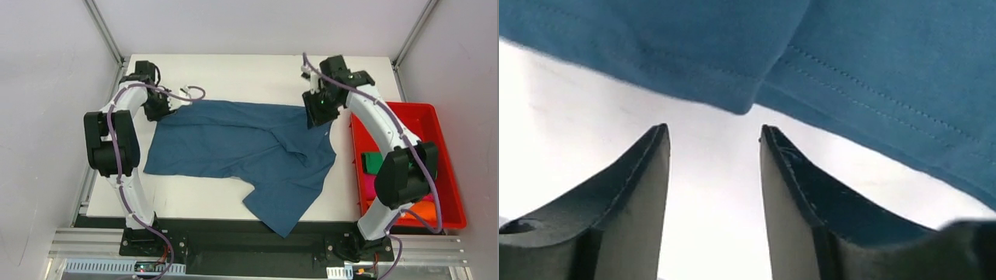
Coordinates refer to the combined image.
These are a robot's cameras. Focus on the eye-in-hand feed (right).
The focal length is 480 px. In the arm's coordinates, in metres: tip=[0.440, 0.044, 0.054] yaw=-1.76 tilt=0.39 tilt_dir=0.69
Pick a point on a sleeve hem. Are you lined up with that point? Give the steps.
Sleeve hem: at (704, 84)
Where the gripper would land: (735, 91)
Error right in the picture: about -0.011 m
Error up in the picture: about 0.001 m
Picture right, in the arm's axes = (cos(yaw), sin(yaw)) = (cos(-1.76), sin(-1.76)) = (-0.188, -0.982)
Picture up, in the arm's axes = (-sin(yaw), cos(yaw)) = (0.982, -0.188)
Move = error right * picture right + error up * picture up = -0.011 * (-0.188, -0.982) + 0.001 * (0.982, -0.188) = (0.003, 0.011) m
New position = tip + move = (0.440, 0.044) + (0.003, 0.011) = (0.443, 0.055) m
Distance to move = sqrt(0.003^2 + 0.011^2) = 0.011 m
Lined up (within 0.02 m)? 0.011 < 0.02, so yes
